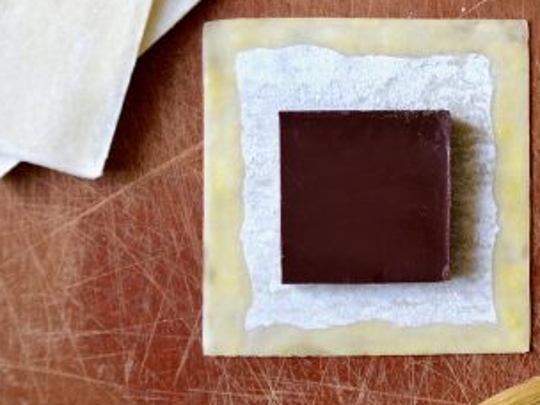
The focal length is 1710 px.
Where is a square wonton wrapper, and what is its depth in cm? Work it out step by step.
Location: (231, 180)
Edges: (214, 354), (508, 23)
Size in the image = √((508 − 214)² + (354 − 23)²) = 443 px
True size ≈ 11.6 cm
Depth = focal length × true size ÷ size in the image = 1710 × 11.6 ÷ 443 = 44.8 cm
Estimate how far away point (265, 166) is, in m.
0.446
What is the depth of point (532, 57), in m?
0.448
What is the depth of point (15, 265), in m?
0.450
